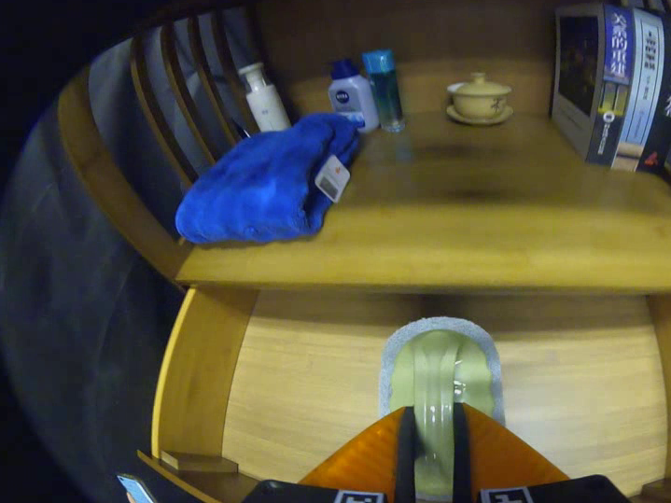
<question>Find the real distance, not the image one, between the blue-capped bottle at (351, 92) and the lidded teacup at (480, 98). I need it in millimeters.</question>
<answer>172 millimeters.</answer>
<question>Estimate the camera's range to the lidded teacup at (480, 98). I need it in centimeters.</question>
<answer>31.9 centimeters.</answer>
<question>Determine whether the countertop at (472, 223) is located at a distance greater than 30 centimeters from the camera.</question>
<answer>No.</answer>
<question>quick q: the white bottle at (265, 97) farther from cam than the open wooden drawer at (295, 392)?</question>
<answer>Yes.</answer>
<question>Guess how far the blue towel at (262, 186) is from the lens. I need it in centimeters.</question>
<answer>26.9 centimeters.</answer>
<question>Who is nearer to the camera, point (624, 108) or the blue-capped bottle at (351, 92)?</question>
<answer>Point (624, 108).</answer>
